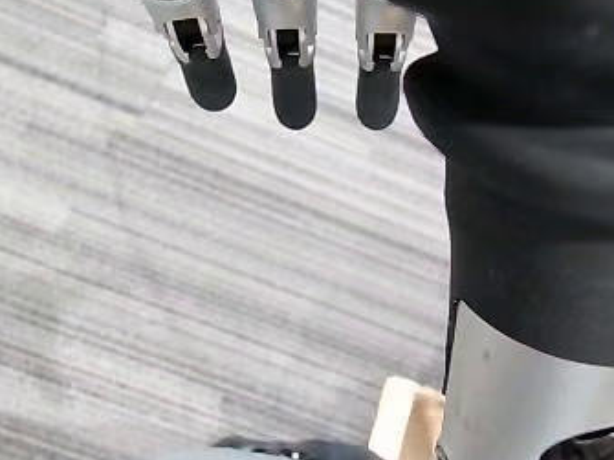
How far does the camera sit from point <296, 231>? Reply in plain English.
The distance from the camera to point <296, 231> is 631mm.
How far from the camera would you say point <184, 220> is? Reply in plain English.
From the viewpoint of this photo, point <184, 220> is 624mm away.
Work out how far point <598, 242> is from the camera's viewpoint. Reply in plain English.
Point <598, 242> has a depth from the camera of 65mm.
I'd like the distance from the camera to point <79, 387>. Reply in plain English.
Point <79, 387> lies at roughly 552mm from the camera.
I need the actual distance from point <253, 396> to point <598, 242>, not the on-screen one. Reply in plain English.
Straight-line distance, point <253, 396> to point <598, 242>: 535mm.
